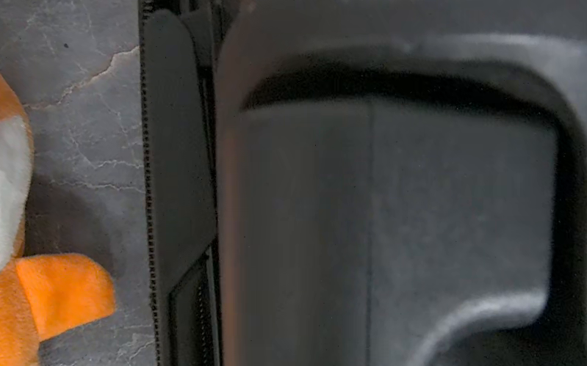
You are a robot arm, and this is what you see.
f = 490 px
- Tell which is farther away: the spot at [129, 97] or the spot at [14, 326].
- The farther one is the spot at [129, 97].
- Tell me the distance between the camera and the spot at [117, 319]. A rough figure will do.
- 24 centimetres from the camera.
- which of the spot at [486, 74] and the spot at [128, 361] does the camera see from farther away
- The spot at [128, 361] is further.
